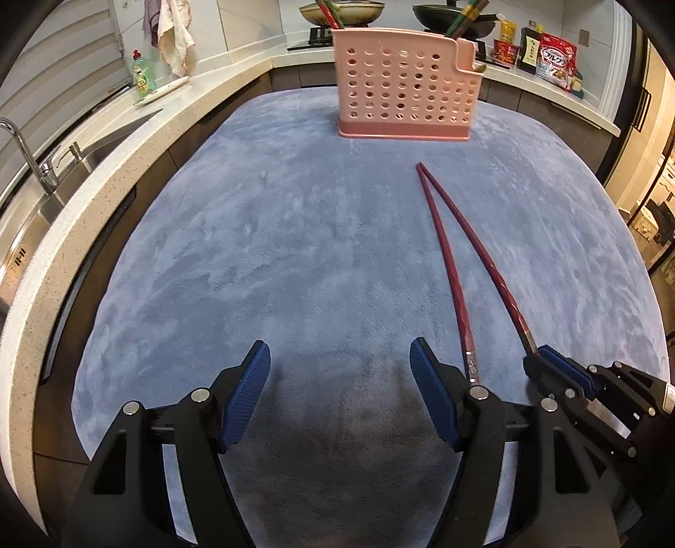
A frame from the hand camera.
> I want the depth gap: how far behind pixel (345, 399) is pixel (389, 104)?
A: 225mm B: 118mm C: 430mm D: 821mm
B
> Pixel (276, 154) — depth?
A: 137mm B: 286mm
B
> which one closer to camera, pixel (147, 292) or pixel (144, 139)?
A: pixel (147, 292) B: pixel (144, 139)
A
> what is distance of pixel (315, 163) to the camera
A: 267mm B: 131mm C: 545mm D: 64mm
A
> Measure the straight-line distance from pixel (147, 292) to pixel (144, 139).
A: 121mm B: 576mm C: 265mm
C
> Depth reading at pixel (445, 130)?
A: 286mm B: 548mm C: 150mm D: 1048mm
A
> Checking: how far is pixel (276, 154) from pixel (345, 399)?
A: 133mm B: 275mm
B
> How far do you reckon pixel (389, 104) is from pixel (445, 130)?
A: 88mm B: 57mm
A
